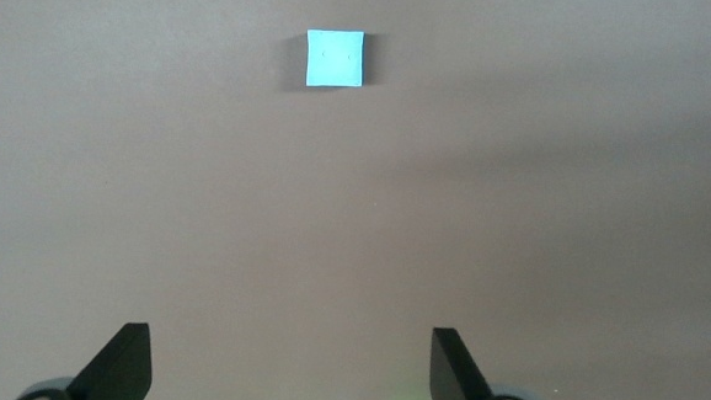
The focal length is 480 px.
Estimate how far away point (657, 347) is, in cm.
64.5
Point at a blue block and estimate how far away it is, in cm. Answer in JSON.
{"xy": [335, 49], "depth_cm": 51.1}
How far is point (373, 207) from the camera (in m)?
0.611
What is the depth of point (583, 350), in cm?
65.1
